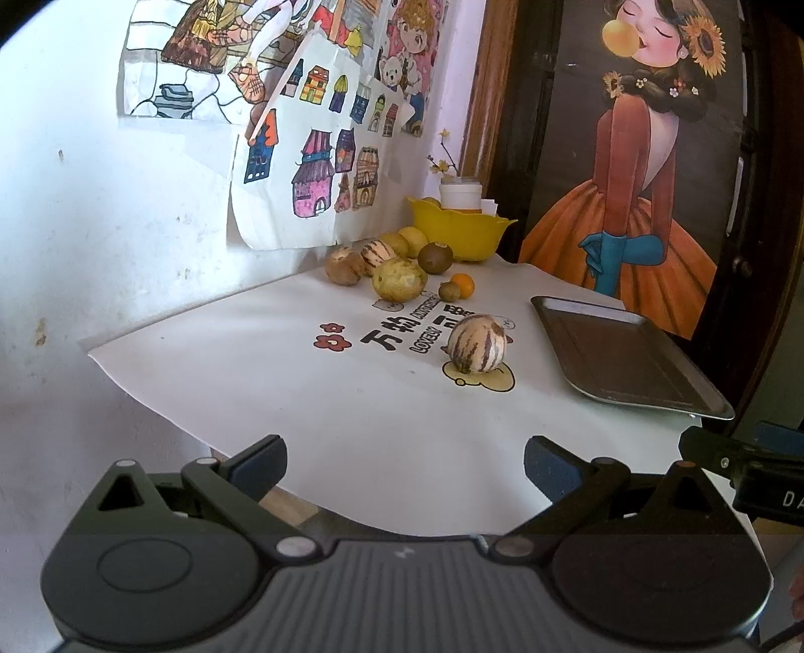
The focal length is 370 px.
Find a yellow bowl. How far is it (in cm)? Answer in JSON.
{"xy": [473, 236], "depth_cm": 65.3}
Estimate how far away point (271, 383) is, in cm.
23.8
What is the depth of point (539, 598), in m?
0.044
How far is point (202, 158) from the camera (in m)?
0.261
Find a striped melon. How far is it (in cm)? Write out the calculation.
Position in the image: (476, 347)
Edges: (447, 344), (505, 344)
Size in pixels = 505 - 447 = 58 px
Actual size ≈ 4.6 cm
Distance = focal length × actual size / size in pixels = 370 × 4.6 / 58 = 29.3 cm
